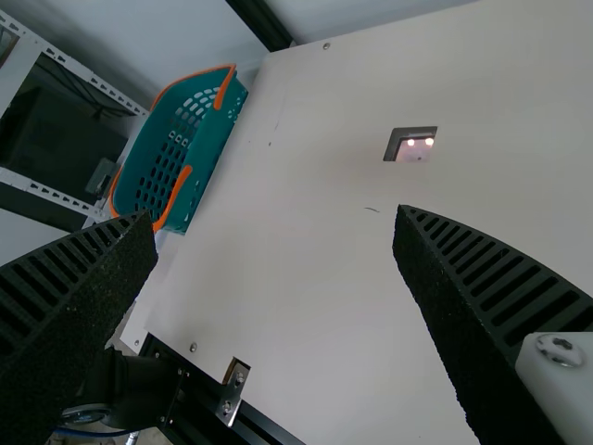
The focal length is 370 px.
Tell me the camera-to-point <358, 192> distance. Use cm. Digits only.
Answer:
48.9
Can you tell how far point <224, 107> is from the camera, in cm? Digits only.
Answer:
71.7
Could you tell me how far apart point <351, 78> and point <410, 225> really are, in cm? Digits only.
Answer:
54.0
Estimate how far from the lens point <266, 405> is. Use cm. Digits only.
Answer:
44.7
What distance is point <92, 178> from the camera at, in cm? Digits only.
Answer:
116.6
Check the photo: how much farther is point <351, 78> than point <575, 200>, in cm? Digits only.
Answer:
24.7
